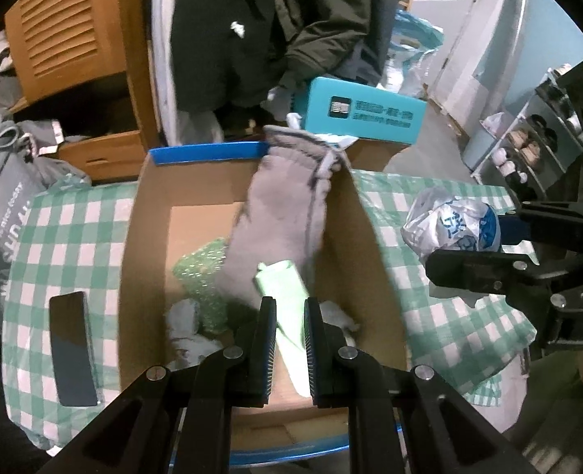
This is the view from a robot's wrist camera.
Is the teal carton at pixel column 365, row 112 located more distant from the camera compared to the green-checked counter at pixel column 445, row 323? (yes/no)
yes
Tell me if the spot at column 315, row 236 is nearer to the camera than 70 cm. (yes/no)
yes
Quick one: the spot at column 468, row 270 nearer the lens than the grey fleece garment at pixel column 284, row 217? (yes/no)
yes
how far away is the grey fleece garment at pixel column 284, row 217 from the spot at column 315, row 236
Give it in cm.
That's roughly 4.4 cm.
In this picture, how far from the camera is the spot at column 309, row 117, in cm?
I'd estimate 51.3 cm.
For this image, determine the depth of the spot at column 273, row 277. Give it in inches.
I'd say 9.6 in.
